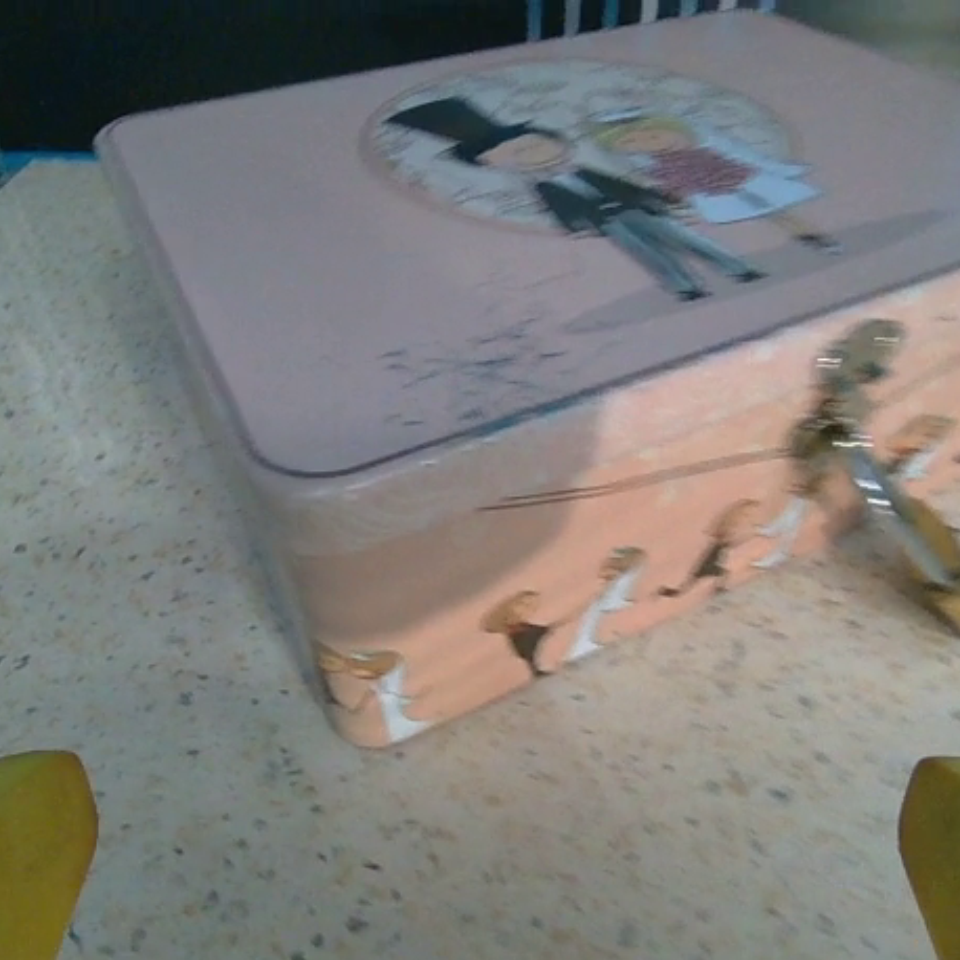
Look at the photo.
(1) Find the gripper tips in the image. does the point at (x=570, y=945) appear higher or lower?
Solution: The point at (x=570, y=945) is lower in the image.
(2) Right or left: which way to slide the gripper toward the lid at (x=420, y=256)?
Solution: Left.
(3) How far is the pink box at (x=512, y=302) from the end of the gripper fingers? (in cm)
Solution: That's about 10.2 centimeters.
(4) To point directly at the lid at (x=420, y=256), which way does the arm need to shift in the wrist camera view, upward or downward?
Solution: The gripper should go up.
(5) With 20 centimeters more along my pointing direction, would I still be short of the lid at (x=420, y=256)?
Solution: Nope.
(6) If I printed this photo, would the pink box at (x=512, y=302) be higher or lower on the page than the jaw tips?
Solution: In the photo, the pink box at (x=512, y=302) appears higher than the jaw tips.
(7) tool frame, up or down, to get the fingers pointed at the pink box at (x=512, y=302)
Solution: The gripper should go up.
